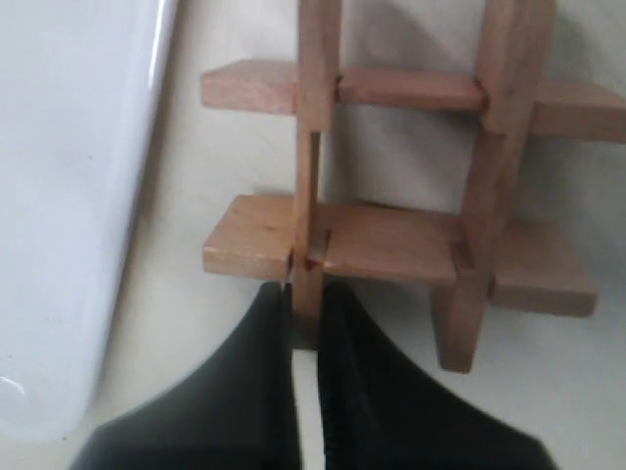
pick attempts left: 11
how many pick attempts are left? 11 attempts
Taking depth into account, what's the distance between the sticks at (411, 88) and point (244, 130)? about 4.9cm
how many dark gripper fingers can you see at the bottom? there are two dark gripper fingers.
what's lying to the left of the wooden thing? a white tray-like object
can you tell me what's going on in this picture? a dark gripper is at the end of a reddish-brown wooden lattice-like piece on a pale surface, with a white rounded tray-like object beside it.
the depth at point (514, 355)? about 12.2cm
How much distance separates the camera from the sticks at (411, 88)? about 8.6cm
How far does point (170, 200) sit from point (271, 227)? about 3.9cm
